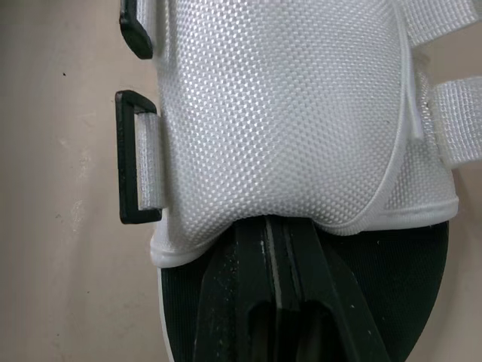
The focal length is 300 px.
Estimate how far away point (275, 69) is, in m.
0.075
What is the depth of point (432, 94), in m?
0.089
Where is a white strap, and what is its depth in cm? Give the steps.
Position in the image: (457, 99)
Opposite edges: (456, 81), (456, 167)
Apparent size = 167 - 81 = 86 px
Physical size ≈ 2.6 cm
Distance = focal length × physical size / apparent size = 300 × 2.6 / 86 = 9.1 cm
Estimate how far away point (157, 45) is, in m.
0.081
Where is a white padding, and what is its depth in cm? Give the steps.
Position in the image: (149, 157)
Opposite edges: (147, 113), (152, 207)
Apparent size = √((152 - 147)² + (207 - 113)²) = 94 px
Physical size ≈ 2.5 cm
Distance = focal length × physical size / apparent size = 300 × 2.5 / 94 = 8.0 cm
